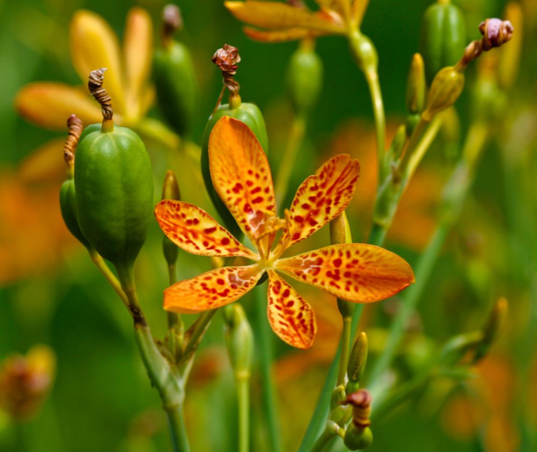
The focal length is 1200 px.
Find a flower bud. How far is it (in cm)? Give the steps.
Pixel: (169, 195)
Opposite edges: (169, 169), (169, 265)
Size in pixels = 265 - 169 = 96 px
Actual size: about 1.8 cm
Distance from the camera = focal length * actual size / size in pixels = 1200 * 1.8 / 96 = 22.5 cm
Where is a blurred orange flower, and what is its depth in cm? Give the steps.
Pixel: (89, 59)
Opposite edges: (30, 121), (151, 34)
Size in pixels = sqrt((151 - 30)^2 + (121 - 34)^2) = 149 px
Actual size: about 3.7 cm
Distance from the camera = focal length * actual size / size in pixels = 1200 * 3.7 / 149 = 29.8 cm
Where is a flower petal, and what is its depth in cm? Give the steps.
Pixel: (351, 271)
Opposite edges: (275, 265), (413, 276)
Size in pixels = sqrt((413 - 275)^2 + (276 - 265)^2) = 138 px
Actual size: about 2.5 cm
Distance from the camera = focal length * actual size / size in pixels = 1200 * 2.5 / 138 = 21.7 cm
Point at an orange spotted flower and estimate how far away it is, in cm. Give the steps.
Pixel: (262, 230)
Opposite edges: (165, 200), (395, 292)
Size in pixels = sqrt((395 - 165)^2 + (292 - 200)^2) = 248 px
Actual size: about 4.5 cm
Distance from the camera = focal length * actual size / size in pixels = 1200 * 4.5 / 248 = 21.8 cm
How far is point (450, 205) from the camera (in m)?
0.300
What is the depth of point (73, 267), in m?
0.407
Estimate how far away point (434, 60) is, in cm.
24.8
